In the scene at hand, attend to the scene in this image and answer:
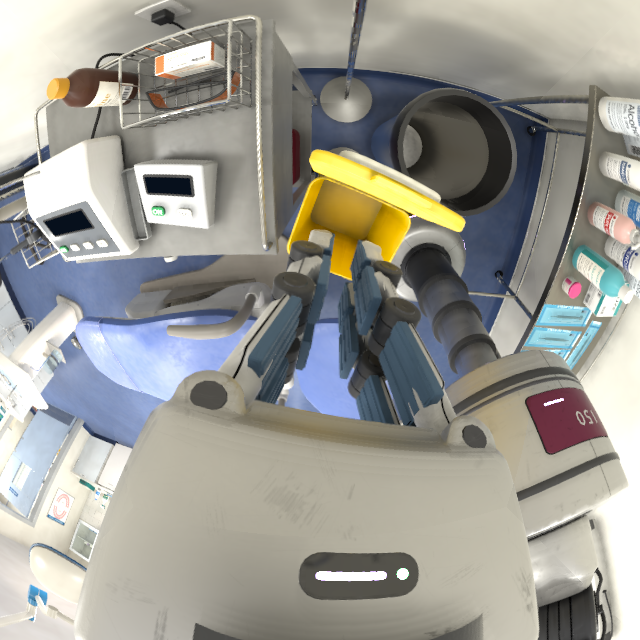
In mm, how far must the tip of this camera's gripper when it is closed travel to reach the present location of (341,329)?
24

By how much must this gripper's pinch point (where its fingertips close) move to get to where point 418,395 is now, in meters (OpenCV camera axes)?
(0.020, 0.039, -0.073)

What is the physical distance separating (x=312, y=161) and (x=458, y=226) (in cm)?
14.0

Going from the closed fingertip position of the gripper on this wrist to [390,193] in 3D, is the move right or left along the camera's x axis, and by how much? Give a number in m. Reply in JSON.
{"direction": "right", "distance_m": 0.050}

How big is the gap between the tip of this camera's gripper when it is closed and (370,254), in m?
0.027

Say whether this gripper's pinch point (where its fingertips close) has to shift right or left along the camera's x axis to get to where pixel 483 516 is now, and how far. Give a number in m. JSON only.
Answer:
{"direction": "right", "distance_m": 0.024}

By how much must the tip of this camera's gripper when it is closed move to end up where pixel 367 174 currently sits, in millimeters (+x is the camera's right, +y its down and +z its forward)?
(30, -100, 51)

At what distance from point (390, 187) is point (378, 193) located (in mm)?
73

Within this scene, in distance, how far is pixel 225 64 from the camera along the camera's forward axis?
0.827 feet

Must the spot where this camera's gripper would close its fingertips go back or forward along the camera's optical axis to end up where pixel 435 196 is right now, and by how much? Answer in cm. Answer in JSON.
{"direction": "forward", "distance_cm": 8.1}

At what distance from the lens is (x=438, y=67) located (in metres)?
0.604

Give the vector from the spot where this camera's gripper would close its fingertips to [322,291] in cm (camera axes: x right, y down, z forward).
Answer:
(-0.8, 0.7, -4.7)

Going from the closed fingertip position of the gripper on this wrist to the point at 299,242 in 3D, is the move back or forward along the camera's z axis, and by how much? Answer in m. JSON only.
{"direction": "back", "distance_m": 0.024}

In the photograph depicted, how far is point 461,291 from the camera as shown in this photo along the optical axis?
2.231ft

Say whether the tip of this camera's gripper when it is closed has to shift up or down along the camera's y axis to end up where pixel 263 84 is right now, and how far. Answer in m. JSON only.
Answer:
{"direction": "up", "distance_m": 0.304}

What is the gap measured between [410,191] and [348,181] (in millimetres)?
97

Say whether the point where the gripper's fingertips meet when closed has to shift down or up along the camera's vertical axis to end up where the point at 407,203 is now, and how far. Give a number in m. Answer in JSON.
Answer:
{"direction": "up", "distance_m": 0.082}

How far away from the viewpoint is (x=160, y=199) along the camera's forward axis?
13.38 inches

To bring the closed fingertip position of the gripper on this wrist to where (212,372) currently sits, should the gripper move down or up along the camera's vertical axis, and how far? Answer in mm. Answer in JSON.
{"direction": "down", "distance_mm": 29}

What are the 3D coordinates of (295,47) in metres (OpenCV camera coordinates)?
(-0.076, -0.844, 0.555)
